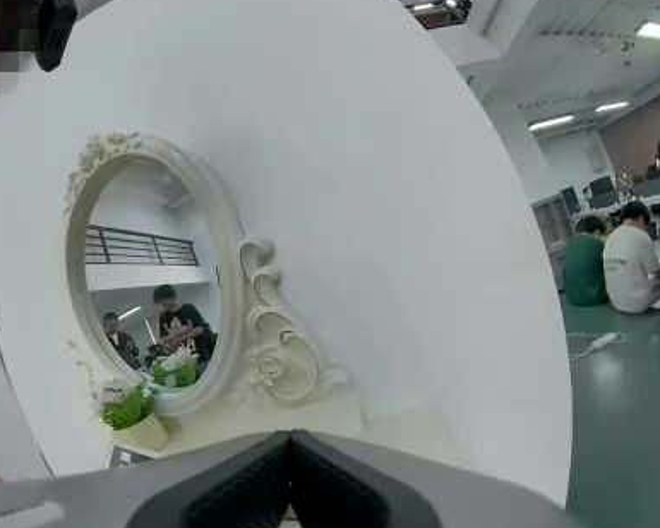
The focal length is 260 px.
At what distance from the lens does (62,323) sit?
475mm

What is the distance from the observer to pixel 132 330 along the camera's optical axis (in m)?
0.52

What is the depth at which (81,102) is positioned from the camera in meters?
0.53

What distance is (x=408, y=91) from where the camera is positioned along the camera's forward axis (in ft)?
1.58

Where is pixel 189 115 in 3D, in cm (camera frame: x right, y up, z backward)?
(-29.7, 34.0, -49.5)

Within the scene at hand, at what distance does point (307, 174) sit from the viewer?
479 mm

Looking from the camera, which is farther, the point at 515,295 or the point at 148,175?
the point at 148,175

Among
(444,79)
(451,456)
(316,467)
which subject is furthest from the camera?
(444,79)

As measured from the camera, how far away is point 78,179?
46.7 centimetres

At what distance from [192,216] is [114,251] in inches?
10.34

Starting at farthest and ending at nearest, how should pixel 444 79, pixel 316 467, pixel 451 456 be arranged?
pixel 444 79 > pixel 451 456 > pixel 316 467

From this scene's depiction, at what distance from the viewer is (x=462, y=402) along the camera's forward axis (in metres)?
0.44

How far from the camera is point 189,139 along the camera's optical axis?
1.610ft

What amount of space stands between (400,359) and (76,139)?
3.313 ft

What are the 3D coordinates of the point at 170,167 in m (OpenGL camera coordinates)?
(-0.317, 0.209, -0.463)

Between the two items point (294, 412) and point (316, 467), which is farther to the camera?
point (294, 412)

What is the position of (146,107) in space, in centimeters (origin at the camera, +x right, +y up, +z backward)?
(-42.7, 40.3, -50.3)

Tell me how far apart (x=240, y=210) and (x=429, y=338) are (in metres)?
0.43

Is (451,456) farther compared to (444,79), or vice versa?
(444,79)

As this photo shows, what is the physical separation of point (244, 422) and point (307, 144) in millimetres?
563

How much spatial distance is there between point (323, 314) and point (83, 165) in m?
0.68

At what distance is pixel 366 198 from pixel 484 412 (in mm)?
478

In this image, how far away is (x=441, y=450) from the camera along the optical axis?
1.432ft
